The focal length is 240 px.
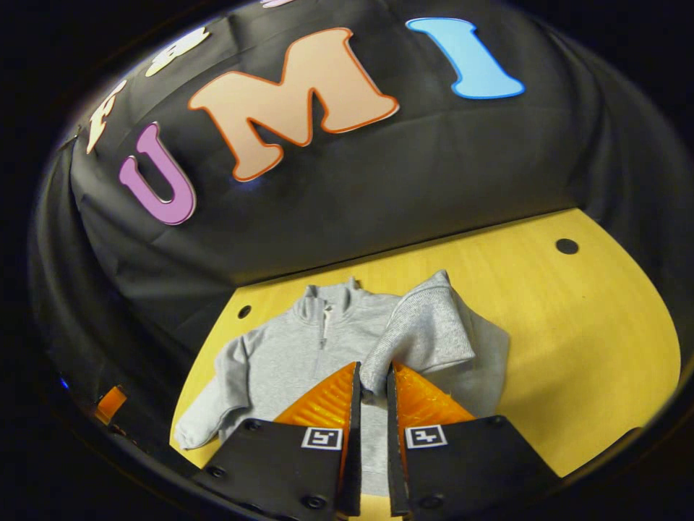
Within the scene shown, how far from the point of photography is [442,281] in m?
0.164

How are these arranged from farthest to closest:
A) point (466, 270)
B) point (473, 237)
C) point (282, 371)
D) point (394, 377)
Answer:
point (473, 237), point (466, 270), point (282, 371), point (394, 377)

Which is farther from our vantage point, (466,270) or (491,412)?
(466,270)

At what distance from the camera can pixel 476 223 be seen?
0.462 m

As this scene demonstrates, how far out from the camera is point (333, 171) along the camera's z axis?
44.0 cm

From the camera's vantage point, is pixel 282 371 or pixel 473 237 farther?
pixel 473 237

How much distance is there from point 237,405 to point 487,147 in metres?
0.745

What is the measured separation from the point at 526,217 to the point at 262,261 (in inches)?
27.91

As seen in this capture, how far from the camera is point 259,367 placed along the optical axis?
400mm

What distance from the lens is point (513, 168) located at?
1.180 ft

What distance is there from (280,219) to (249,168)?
160mm

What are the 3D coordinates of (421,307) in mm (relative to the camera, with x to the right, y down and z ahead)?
(50, 37, 148)

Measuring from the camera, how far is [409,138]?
1.233ft

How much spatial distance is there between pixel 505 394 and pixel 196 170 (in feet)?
2.567

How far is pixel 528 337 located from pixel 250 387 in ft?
1.620

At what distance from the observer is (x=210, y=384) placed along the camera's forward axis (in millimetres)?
412

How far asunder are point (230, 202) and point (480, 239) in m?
0.600

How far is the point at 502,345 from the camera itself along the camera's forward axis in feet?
0.789

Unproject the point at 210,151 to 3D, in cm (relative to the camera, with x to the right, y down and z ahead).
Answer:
(-33.5, -29.2, 42.2)

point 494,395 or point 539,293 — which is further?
point 539,293

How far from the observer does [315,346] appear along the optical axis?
1.274 ft

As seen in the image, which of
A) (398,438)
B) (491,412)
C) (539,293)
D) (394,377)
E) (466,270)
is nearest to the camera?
(398,438)

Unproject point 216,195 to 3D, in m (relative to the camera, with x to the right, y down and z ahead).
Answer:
(-0.331, -0.183, 0.495)
